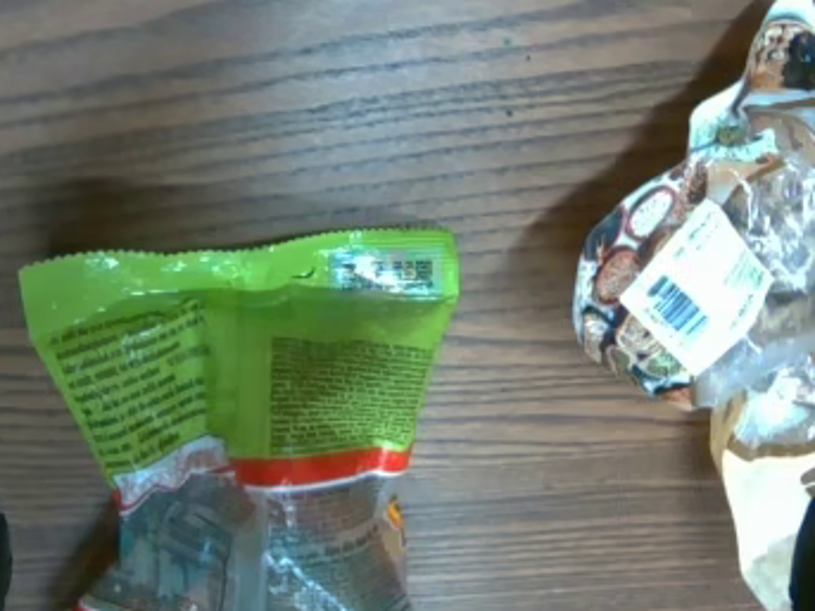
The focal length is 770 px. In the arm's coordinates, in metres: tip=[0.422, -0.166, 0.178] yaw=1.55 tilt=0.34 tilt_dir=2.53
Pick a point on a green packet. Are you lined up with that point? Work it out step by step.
Green packet: at (241, 357)
Where the gripper would land: (290, 274)
Gap right in the image: about -0.017 m
Gap up in the image: about -0.023 m
Image right, in the arm's axes = (cos(yaw), sin(yaw)) = (cos(1.55), sin(1.55)) = (0.021, 1.000)
Image up, in the arm's axes = (-sin(yaw), cos(yaw)) = (-1.000, 0.021)
Move = gap right * image right + gap up * image up = -0.017 * (0.021, 1.000) + (-0.023) * (-1.000, 0.021) = (0.023, -0.017) m
Target = tip + move = (0.422, -0.166) + (0.023, -0.017) = (0.445, -0.183) m
Length of the move = sqrt(0.023^2 + (-0.017)^2) = 0.029 m
Lined up (within 0.02 m)? 0.029 >= 0.02, so no
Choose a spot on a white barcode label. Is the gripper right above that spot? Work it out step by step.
White barcode label: at (697, 295)
Where the gripper would land: (290, 274)
Gap right in the image: about 0.128 m
Gap up in the image: about -0.003 m
Image right, in the arm's axes = (cos(yaw), sin(yaw)) = (cos(1.55), sin(1.55)) = (0.021, 1.000)
Image up, in the arm's axes = (-sin(yaw), cos(yaw)) = (-1.000, 0.021)
Move = gap right * image right + gap up * image up = 0.128 * (0.021, 1.000) + (-0.003) * (-1.000, 0.021) = (0.006, 0.128) m
Target = tip + move = (0.422, -0.166) + (0.006, 0.128) = (0.428, -0.038) m
Length of the move = sqrt(0.006^2 + 0.128^2) = 0.128 m
Lined up (within 0.02 m)? 0.128 >= 0.02, so no
